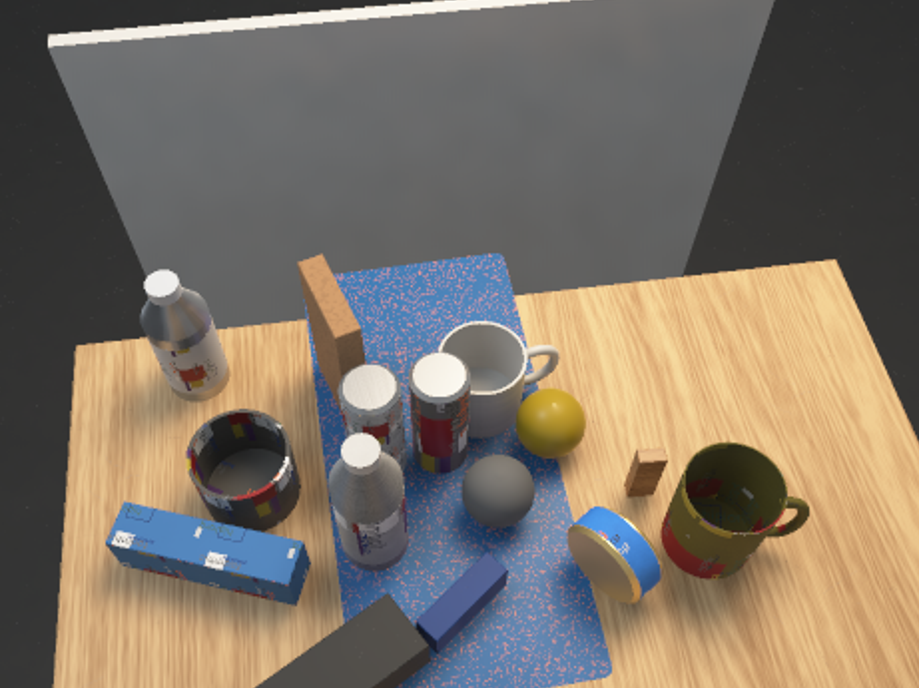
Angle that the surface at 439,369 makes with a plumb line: 90 degrees
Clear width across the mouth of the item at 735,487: 8.4 centimetres
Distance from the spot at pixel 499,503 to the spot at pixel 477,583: 7.2 centimetres
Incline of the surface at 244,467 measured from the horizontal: 0 degrees
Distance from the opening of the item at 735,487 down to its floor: 10.0 centimetres
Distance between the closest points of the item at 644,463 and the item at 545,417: 5.2 centimetres
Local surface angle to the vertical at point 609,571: 0 degrees
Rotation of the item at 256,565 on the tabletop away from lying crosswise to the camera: 13 degrees
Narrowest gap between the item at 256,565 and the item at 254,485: 1.3 centimetres
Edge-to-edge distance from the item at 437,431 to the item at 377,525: 5.3 centimetres
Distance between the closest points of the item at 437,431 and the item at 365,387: 0.7 centimetres
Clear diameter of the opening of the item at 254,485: 8.4 centimetres
